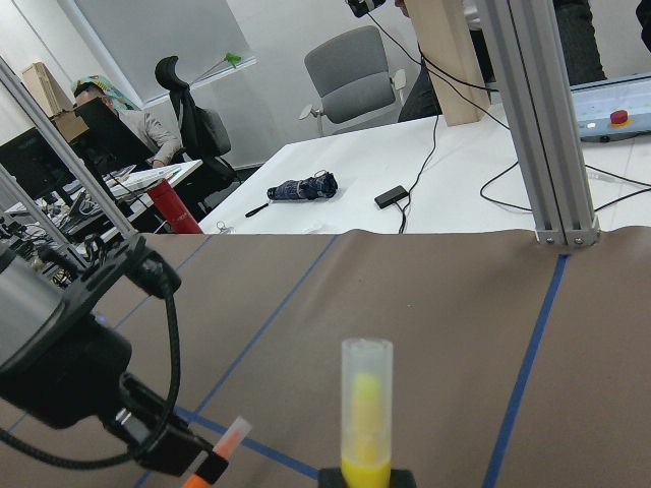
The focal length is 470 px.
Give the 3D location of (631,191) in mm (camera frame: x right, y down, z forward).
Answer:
(505, -84, 773)

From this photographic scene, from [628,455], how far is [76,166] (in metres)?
1.316

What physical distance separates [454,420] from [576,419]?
0.110m

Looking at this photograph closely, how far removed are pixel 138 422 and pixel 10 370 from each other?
0.347 feet

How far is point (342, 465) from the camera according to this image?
5.66 inches

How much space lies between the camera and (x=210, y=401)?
2.160 ft

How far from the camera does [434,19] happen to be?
1.138 m

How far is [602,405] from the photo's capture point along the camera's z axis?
16.44 inches

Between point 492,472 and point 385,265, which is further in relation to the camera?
point 385,265

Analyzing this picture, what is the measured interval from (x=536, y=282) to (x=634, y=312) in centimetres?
11.0

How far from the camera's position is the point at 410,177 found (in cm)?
115.9

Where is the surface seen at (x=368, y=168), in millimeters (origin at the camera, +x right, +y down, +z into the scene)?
(120, -208, 1314)

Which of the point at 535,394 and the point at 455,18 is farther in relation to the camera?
the point at 455,18

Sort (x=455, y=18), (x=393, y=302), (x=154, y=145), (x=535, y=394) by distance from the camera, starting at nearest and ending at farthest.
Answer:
(x=535, y=394) → (x=393, y=302) → (x=455, y=18) → (x=154, y=145)

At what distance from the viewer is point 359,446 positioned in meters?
0.139

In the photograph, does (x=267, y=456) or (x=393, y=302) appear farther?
(x=393, y=302)

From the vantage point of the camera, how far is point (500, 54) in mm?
478

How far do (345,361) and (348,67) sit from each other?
8.560 ft

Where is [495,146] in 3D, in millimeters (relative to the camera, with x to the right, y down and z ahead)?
(396, -222, 1092)

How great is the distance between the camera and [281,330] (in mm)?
714

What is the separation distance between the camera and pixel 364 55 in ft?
8.260

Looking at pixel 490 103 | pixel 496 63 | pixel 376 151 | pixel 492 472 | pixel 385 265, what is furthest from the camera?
pixel 376 151

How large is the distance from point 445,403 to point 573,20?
1.256m
